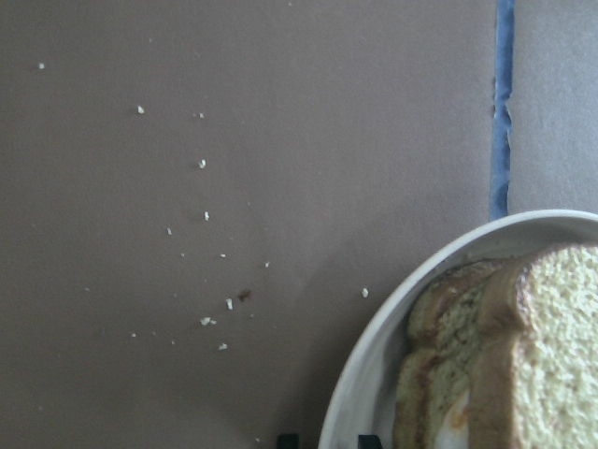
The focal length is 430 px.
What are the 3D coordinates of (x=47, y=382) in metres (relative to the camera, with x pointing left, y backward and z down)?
(0.083, -0.142, 0.051)

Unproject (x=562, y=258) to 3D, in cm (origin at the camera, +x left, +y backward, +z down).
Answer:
(-8.6, -14.2, 1.0)

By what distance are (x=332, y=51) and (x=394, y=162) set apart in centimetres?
5.1

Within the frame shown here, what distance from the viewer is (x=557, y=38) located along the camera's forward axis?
204 mm

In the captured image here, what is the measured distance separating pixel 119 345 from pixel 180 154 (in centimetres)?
6.9

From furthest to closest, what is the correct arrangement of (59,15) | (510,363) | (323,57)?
(323,57) → (59,15) → (510,363)

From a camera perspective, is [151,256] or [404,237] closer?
[151,256]

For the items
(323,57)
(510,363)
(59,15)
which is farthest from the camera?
(323,57)

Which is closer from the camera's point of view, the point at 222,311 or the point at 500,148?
the point at 222,311

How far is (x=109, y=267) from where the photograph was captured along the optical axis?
0.15 m

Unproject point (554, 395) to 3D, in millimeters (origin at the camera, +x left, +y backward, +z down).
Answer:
(-75, -127, 49)

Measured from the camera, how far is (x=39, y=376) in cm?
14.2

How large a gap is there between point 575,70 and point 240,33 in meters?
0.16

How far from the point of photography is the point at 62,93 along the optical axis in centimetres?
14.7

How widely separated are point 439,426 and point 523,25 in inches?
7.00

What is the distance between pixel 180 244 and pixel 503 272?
0.360 ft

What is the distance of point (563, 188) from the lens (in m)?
0.20

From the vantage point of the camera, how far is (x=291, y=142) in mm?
167

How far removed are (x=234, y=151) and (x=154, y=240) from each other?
0.142 feet

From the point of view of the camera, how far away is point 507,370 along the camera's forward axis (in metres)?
0.12

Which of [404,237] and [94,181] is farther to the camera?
[404,237]

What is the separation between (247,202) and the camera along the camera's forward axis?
0.16 metres

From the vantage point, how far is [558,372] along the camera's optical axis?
0.423 ft
